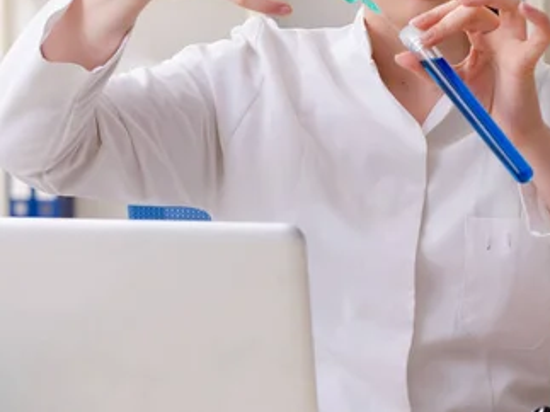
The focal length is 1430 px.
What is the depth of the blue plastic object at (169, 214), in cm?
177.7
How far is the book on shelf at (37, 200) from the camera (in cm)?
409.8
